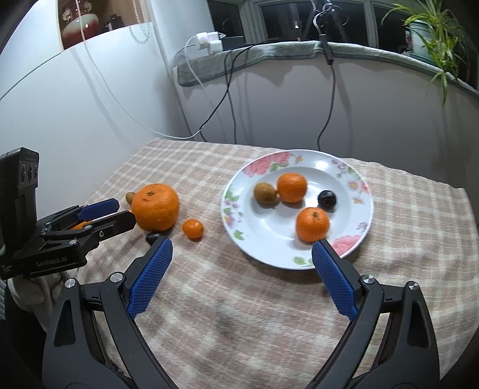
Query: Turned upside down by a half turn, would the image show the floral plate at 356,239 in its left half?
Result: yes
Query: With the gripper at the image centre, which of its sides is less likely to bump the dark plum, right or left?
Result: left
